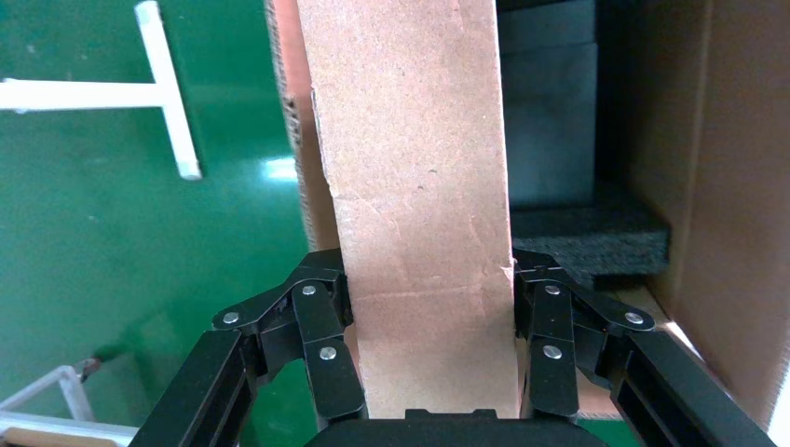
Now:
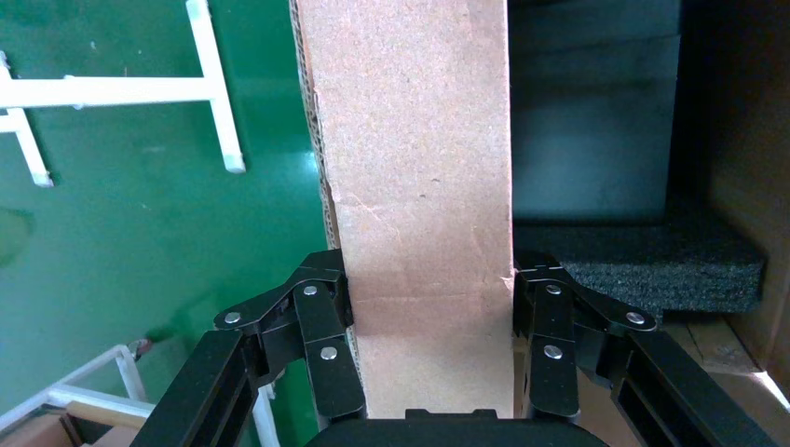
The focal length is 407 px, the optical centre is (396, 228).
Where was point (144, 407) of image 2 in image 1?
[95, 427]
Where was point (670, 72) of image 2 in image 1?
[590, 74]
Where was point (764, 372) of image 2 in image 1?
[673, 322]
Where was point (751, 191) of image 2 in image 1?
[657, 173]
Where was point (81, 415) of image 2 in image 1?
[23, 442]
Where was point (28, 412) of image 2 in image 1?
out of view
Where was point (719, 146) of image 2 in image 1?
[633, 138]
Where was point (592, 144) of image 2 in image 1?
[530, 137]
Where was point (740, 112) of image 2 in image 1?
[646, 108]
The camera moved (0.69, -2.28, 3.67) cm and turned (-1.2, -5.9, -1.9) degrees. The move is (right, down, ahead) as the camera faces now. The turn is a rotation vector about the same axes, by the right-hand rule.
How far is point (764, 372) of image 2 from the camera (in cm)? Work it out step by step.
Same point in image 1: (673, 322)
Lens distortion: small
With the camera's turn undone = (673, 322) rotated by (1.2, 5.9, 1.9) degrees = (734, 331)
Shift in y = 331 − 372 = -41 px
Pixels from centre = 331 − 228 = 103 px
Depth = (focal length × move down − pixels from centre × move ahead) / shift = (407 × (-2.28) − 103 × 3.67) / (-41) = (-927.96 − 378.01) / (-41) = -1305.97 / (-41) = 31.9 cm
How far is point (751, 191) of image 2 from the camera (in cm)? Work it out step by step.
Same point in image 1: (657, 173)
Lens distortion: small
With the camera's turn undone = (657, 173) rotated by (1.2, 5.9, 1.9) degrees = (724, 170)
Shift in x = 724 − 751 = -27 px
Pixels from centre = 724 − 396 = 328 px
Depth = (focal length × move right − pixels from centre × move ahead) / shift = (407 × 0.69 − 328 × 3.67) / (-27) = (280.83 − 1203.76) / (-27) = -922.93 / (-27) = 34.2 cm
